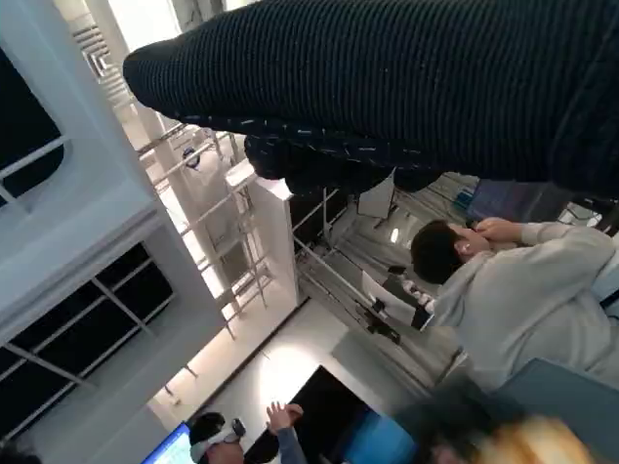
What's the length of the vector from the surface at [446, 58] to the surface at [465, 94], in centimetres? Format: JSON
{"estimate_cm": 0.6}
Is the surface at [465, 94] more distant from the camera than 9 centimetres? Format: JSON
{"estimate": false}
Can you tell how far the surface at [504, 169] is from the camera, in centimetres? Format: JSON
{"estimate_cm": 6.4}
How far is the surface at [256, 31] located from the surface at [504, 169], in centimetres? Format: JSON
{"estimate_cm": 5.2}
